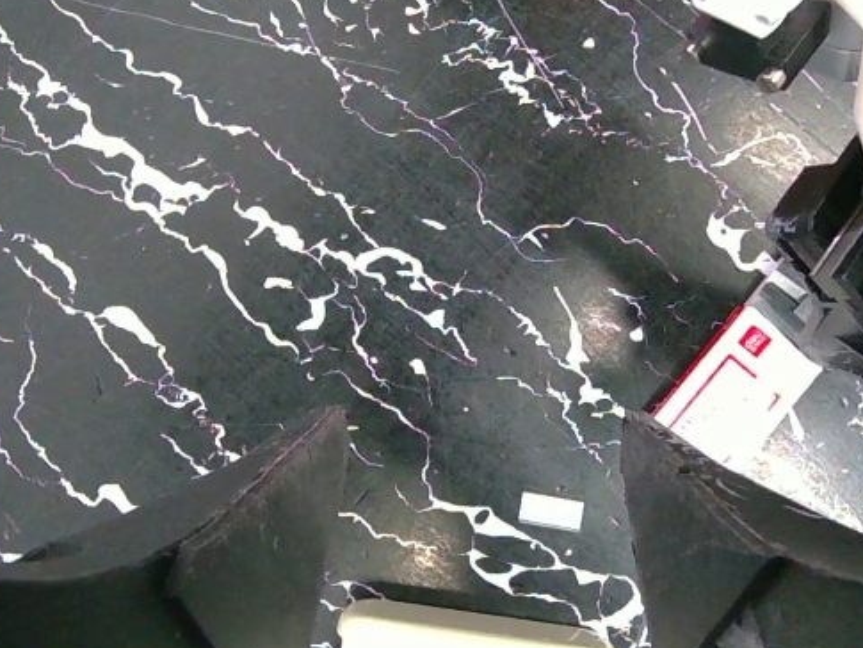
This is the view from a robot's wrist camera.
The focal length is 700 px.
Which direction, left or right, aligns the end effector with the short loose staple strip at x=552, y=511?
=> right
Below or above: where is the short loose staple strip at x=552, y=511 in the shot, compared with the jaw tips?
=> below
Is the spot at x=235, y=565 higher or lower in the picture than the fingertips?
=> lower
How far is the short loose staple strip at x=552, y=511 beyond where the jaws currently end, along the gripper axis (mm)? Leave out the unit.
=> 46
